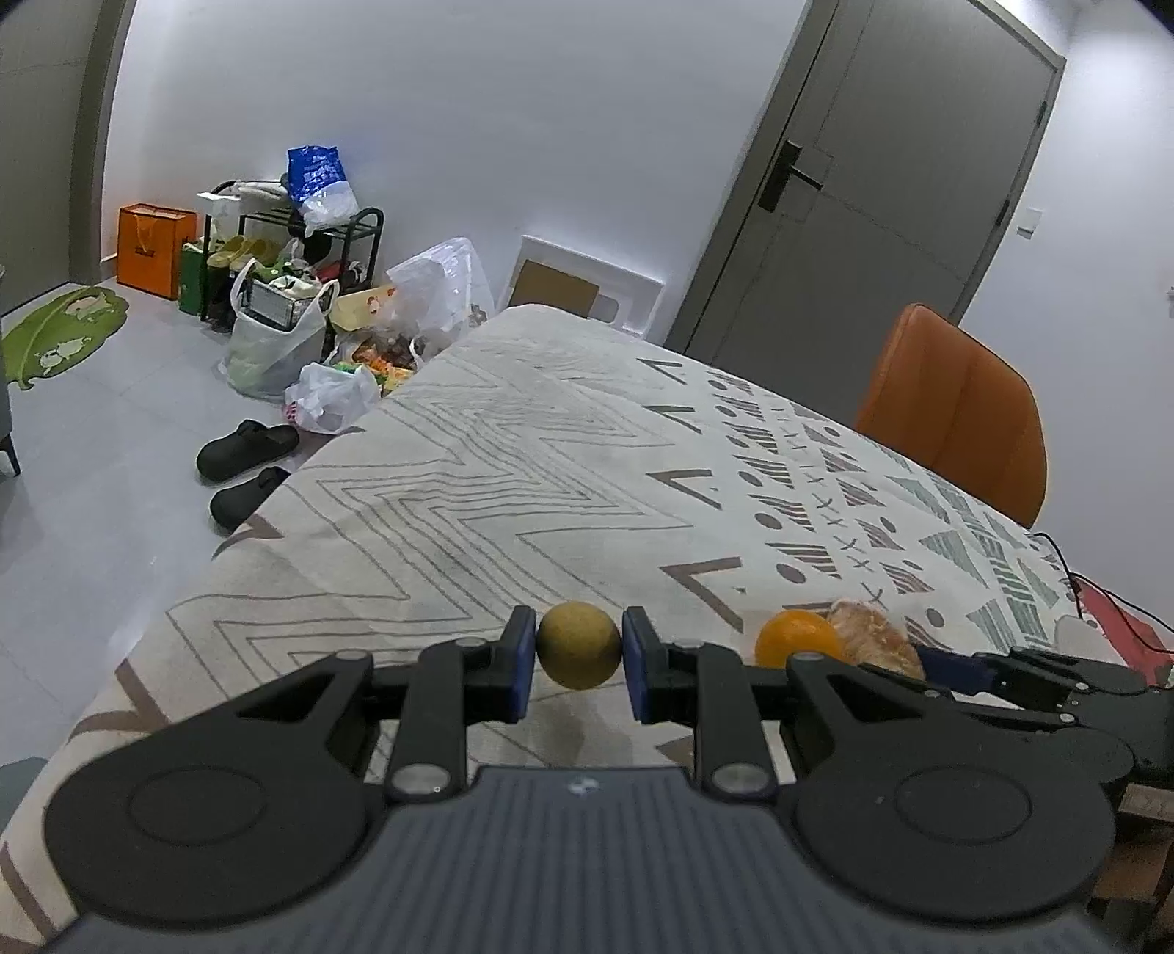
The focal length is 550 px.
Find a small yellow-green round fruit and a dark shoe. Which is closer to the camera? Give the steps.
Small yellow-green round fruit: at (577, 634), depth ≈ 13.1 cm
Dark shoe: at (250, 445), depth ≈ 113.9 cm
Comparison: 13.1 < 113.9
Closer to the camera: small yellow-green round fruit
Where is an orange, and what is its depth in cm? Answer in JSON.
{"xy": [792, 630], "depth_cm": 19.9}
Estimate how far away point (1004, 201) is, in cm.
118.8
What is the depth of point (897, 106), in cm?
112.1
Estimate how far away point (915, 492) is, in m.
0.426
